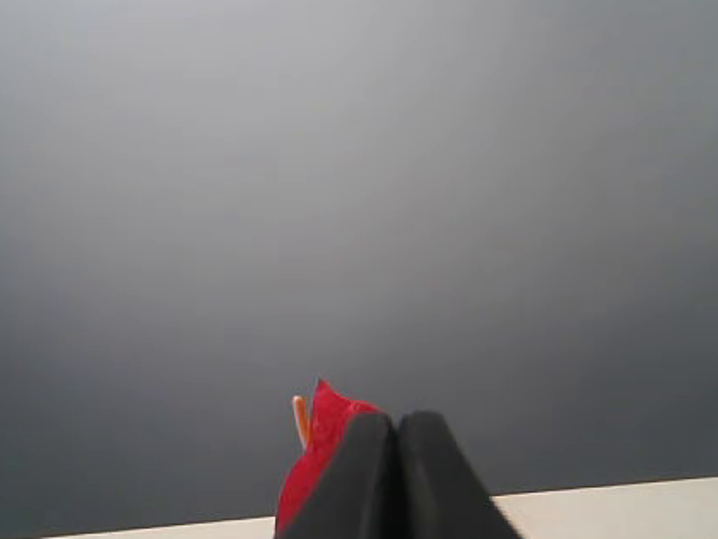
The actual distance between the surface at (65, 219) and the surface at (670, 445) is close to 572 millimetres.
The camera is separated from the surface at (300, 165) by 694 millimetres.
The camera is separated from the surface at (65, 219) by 690 millimetres.
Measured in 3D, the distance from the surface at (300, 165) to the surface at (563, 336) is 280 millimetres.
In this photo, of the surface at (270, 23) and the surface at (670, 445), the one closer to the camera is the surface at (270, 23).
